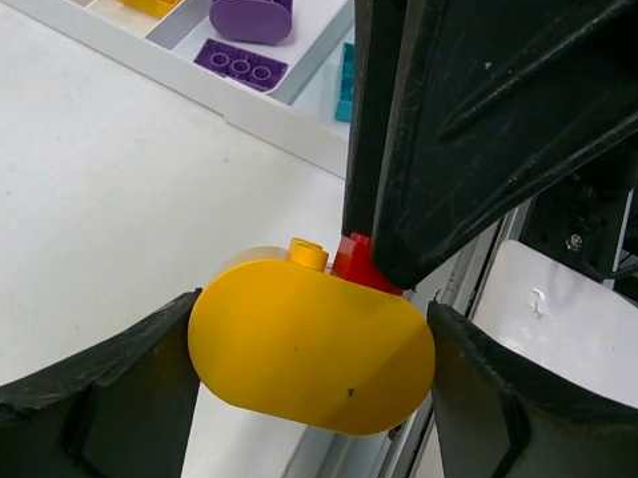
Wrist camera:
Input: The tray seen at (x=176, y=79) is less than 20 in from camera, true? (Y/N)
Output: Y.
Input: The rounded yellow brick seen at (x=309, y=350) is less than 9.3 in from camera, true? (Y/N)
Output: Y.
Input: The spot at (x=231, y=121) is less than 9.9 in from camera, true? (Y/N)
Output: N.
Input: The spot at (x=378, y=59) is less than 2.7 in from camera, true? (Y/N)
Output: N.
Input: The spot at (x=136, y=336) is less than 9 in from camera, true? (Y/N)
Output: Y.
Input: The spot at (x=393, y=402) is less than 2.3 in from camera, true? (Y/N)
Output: N.
